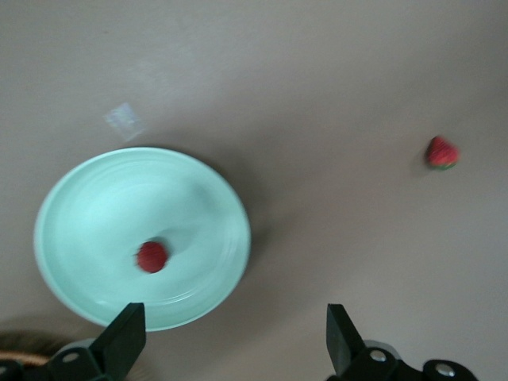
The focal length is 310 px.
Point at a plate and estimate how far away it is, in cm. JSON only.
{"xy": [96, 198], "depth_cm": 30.0}
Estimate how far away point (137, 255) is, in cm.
31.1
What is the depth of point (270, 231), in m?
0.353
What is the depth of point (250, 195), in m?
0.337
